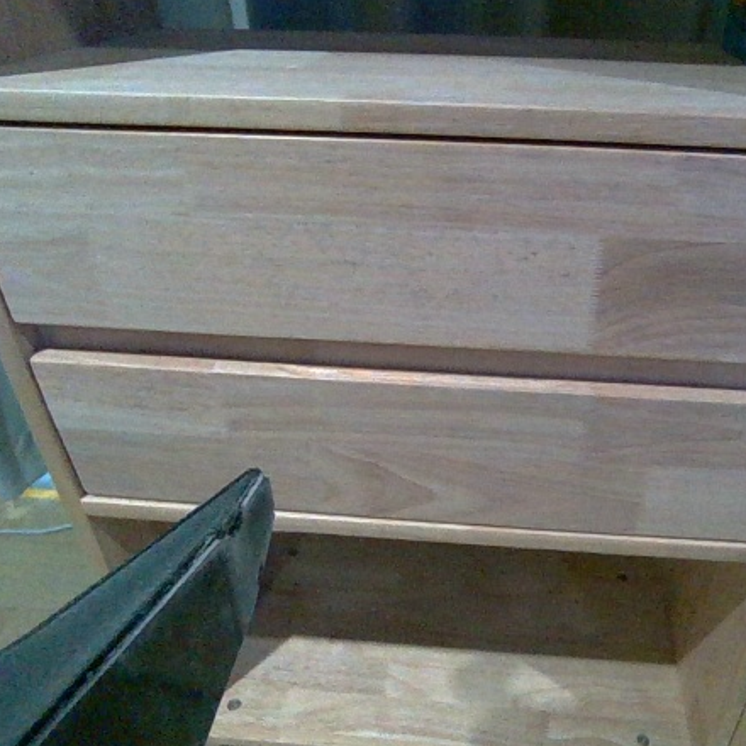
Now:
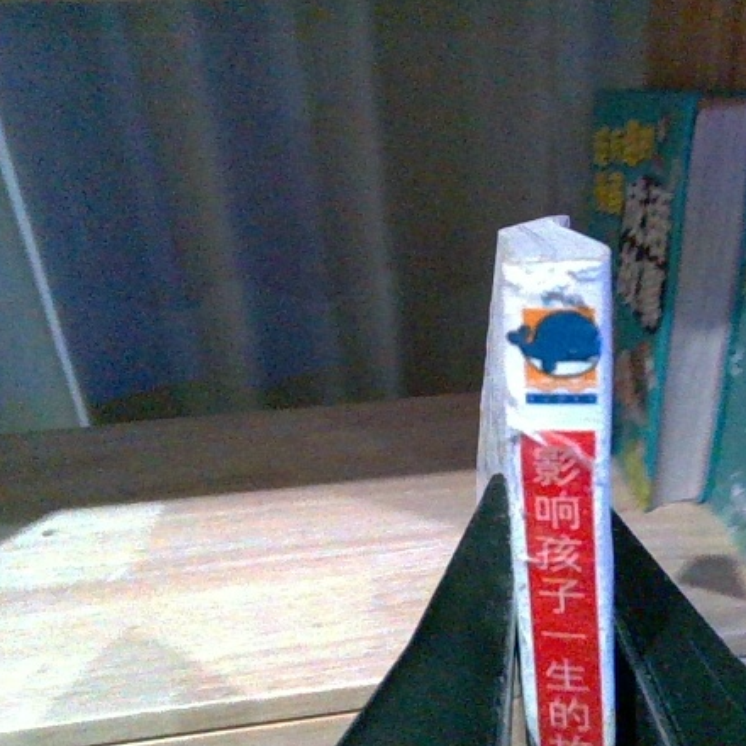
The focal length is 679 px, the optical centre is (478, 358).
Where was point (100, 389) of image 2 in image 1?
[271, 19]
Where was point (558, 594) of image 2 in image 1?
moved
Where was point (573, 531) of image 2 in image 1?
moved
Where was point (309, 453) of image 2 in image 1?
[458, 49]
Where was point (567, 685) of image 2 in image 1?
moved
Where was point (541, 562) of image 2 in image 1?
moved
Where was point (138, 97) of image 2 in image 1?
out of view
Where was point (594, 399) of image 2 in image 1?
moved
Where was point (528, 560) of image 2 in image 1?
moved
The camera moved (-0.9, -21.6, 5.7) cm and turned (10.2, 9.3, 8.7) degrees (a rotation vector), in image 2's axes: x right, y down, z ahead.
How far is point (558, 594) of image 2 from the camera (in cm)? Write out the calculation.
Same point in image 1: it moved, so can't triangulate
Depth by eye ~ 6.5 cm
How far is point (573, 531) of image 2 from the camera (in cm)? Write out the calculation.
Same point in image 1: it moved, so can't triangulate
Depth by eye ~ 6.4 cm
